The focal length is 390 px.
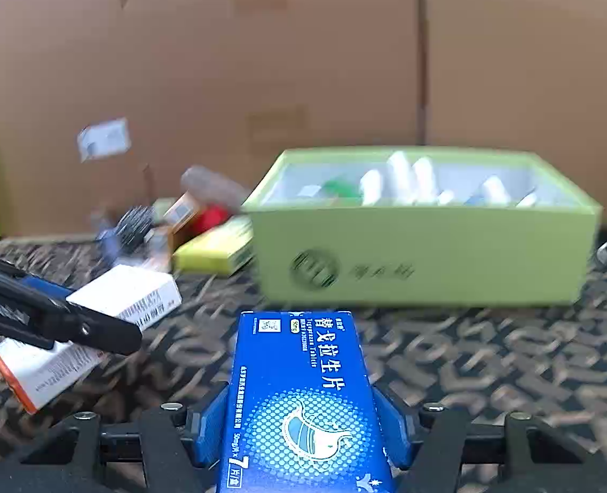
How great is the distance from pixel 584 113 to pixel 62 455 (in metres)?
0.533

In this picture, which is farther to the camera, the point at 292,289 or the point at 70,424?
the point at 292,289

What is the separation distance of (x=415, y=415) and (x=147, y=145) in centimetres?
47.1

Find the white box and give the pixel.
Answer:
(118, 301)

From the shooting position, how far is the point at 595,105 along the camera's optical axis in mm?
357

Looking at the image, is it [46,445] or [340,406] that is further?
[340,406]

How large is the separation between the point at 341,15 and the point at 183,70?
0.190 m

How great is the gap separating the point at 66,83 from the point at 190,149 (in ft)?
0.696

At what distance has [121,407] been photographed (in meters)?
0.217

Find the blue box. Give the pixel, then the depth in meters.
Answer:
[305,403], 0.095 meters

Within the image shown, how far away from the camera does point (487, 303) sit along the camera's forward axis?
0.301 metres

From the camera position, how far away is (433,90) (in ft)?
1.301

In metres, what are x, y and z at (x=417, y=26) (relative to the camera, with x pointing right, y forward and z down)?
(0.123, 0.371, -0.243)

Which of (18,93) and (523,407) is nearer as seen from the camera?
(523,407)

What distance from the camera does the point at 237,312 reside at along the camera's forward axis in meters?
0.314

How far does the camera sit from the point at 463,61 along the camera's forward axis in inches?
14.79

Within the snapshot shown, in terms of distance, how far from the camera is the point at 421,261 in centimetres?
29.2

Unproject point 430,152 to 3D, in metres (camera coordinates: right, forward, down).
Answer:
(0.135, 0.403, -0.103)

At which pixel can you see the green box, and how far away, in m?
(422, 264), 0.292 m

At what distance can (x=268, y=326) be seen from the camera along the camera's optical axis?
0.130 metres
